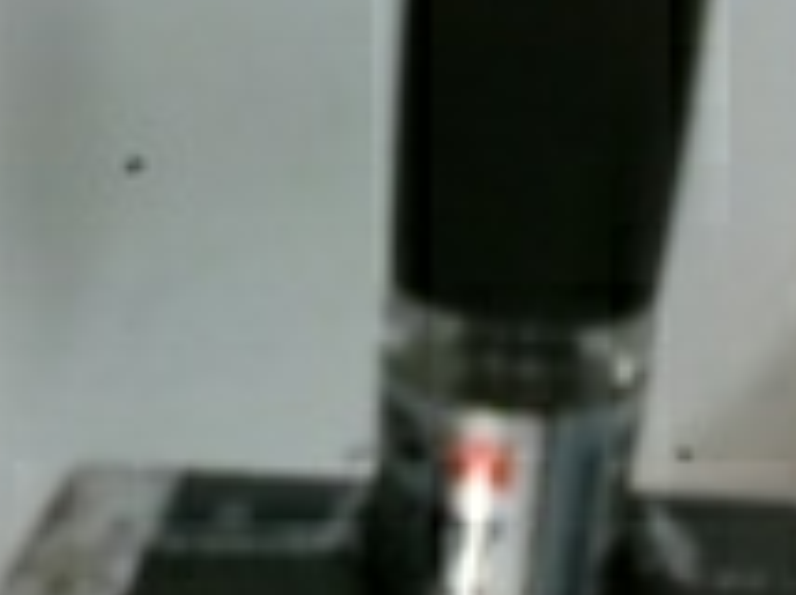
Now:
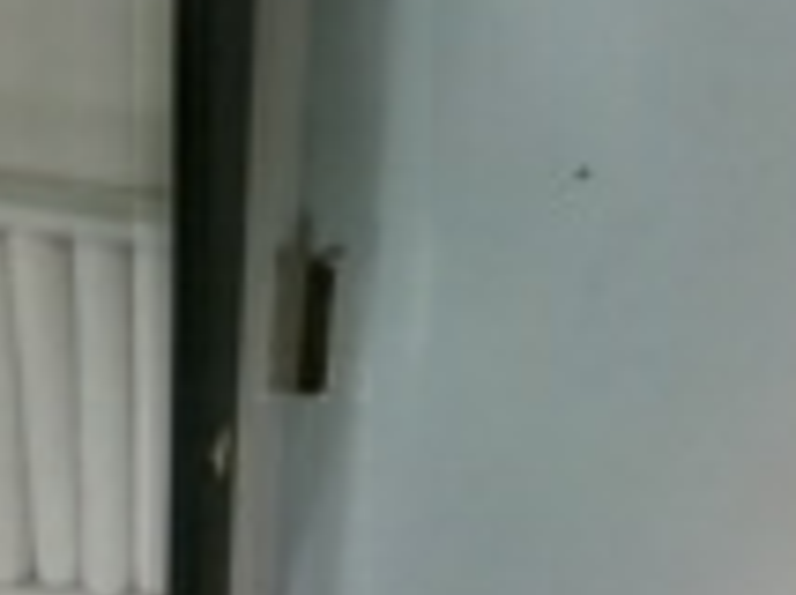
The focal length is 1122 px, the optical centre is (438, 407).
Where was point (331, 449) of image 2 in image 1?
out of view
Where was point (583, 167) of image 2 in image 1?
[158, 165]
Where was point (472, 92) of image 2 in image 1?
[2, 11]
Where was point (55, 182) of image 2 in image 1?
out of view
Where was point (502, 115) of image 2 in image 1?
[45, 57]
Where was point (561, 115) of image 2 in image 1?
[133, 83]
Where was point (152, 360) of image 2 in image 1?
out of view
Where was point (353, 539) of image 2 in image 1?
out of view
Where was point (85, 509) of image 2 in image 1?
out of view
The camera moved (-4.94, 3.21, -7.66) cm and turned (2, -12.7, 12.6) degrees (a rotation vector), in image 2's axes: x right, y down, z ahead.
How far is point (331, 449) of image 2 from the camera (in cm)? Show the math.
Match in image 1: out of view, so can't triangulate
Depth by eye ≈ 32.8 cm
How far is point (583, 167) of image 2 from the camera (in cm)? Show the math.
Match in image 1: (158, 165)
Lens distortion: small
Without the rotation = (158, 165) rotated by (-2, 12.7, -12.6) degrees = (372, 250)
Shift in x = 372 - 583 = -211 px
Pixels from centre = 372 - 438 = -66 px
Depth = (focal length * move right - pixels from centre * move ahead) / shift = (1122 * (-4.94) - (-66) * (-7.66)) / (-211) = (-5542.68 - 505.56) / (-211) = -6048.24 / (-211) = 28.7 cm
